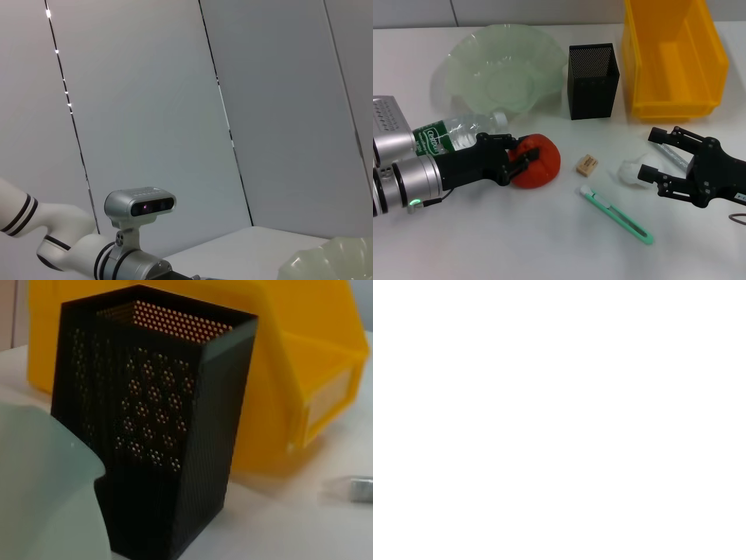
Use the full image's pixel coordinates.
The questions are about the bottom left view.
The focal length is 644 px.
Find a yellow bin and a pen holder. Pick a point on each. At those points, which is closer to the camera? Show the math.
Yellow bin: at (266, 351), depth: about 35.4 cm
Pen holder: at (156, 435), depth: about 27.8 cm
Comparison: 27.8 < 35.4
Closer: pen holder
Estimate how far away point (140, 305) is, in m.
0.349
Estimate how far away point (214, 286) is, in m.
0.362
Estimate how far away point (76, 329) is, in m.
0.284
